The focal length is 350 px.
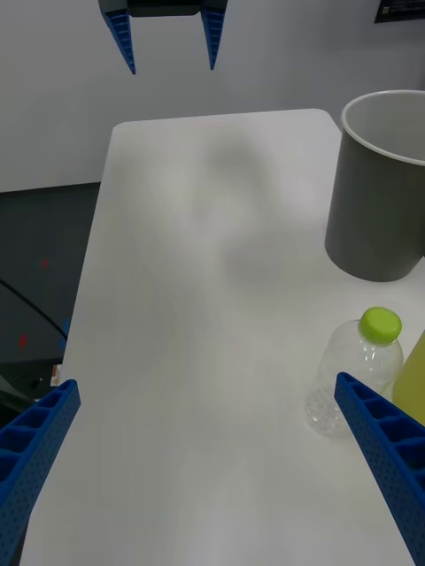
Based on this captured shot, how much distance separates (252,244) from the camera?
25.24 inches

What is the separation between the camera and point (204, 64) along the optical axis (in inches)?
62.76

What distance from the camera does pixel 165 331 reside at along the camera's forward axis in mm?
521

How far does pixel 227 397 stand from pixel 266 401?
52 millimetres

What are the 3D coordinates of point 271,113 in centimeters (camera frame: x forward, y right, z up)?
(97.7, 17.7, 48.7)

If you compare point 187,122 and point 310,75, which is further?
point 310,75

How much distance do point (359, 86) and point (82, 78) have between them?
1.35 metres

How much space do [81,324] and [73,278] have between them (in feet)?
3.79

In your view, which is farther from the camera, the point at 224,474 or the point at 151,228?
the point at 151,228

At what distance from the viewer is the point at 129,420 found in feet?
1.42

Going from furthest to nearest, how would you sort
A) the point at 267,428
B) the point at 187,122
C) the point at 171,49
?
the point at 171,49
the point at 187,122
the point at 267,428

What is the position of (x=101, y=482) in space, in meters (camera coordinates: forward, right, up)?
(0.386, -0.120, -0.221)

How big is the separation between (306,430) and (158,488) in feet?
0.62

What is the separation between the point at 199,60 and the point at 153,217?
4.136 ft

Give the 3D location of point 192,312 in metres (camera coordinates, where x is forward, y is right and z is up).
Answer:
(0.544, -0.025, -0.042)

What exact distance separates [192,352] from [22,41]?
1664 mm

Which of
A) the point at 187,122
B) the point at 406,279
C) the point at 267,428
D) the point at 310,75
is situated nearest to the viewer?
the point at 267,428

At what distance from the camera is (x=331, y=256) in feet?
1.99

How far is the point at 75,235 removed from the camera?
1.78 meters

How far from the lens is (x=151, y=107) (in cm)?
172.3

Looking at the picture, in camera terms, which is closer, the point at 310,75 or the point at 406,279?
the point at 406,279

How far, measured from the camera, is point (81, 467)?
395mm

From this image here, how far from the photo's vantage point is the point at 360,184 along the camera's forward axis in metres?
0.46
